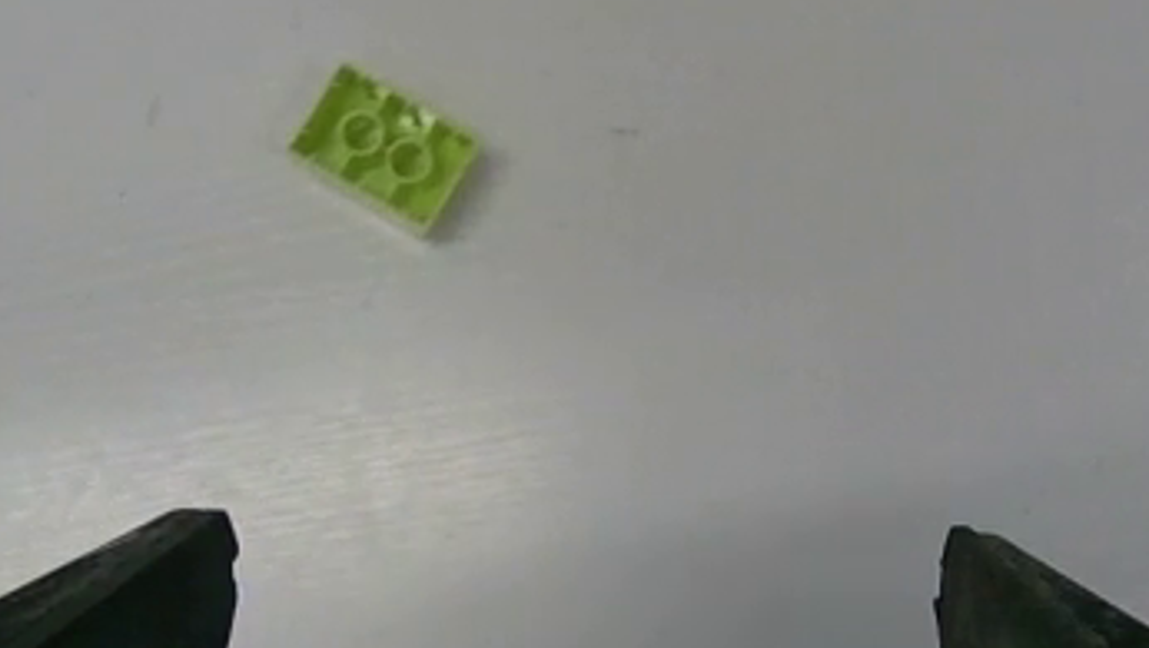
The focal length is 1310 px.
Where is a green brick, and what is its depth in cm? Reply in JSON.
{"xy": [390, 151], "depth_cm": 37.5}
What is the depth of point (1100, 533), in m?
0.40
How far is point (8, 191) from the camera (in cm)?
38.8
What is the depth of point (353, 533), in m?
0.39
